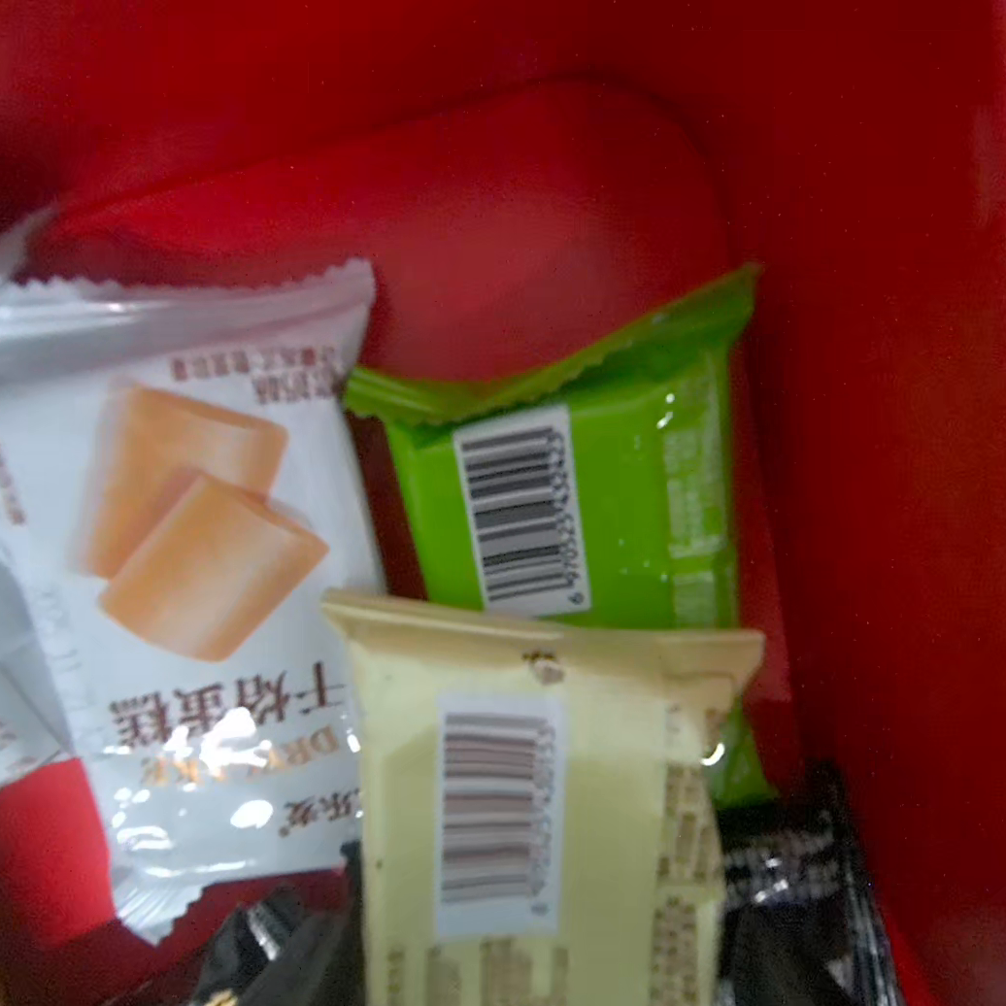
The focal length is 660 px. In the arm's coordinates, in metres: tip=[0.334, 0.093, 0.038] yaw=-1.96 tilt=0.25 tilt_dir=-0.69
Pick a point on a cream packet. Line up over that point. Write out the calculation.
Cream packet: pixel (533, 725)
Spot straight below the gripper: (544, 946)
Gap right in the picture ≈ -0.002 m
Gap up in the picture ≈ 0.037 m
Picture right, in the arm's axes = (cos(yaw), sin(yaw)) = (cos(-1.96), sin(-1.96)) = (-0.379, -0.925)
Picture up, in the arm's axes = (-sin(yaw), cos(yaw)) = (0.925, -0.379)
Move = gap right × picture right + gap up × picture up = -0.002 × (-0.379, -0.925) + 0.037 × (0.925, -0.379) = (0.035, -0.012) m
New position = tip + move = (0.334, 0.093) + (0.035, -0.012) = (0.369, 0.081) m
Length of the move = √(0.035² + (-0.012)²) = 0.037 m
Already lined up (within 0.02 m)? 0.037 ≥ 0.02, so no
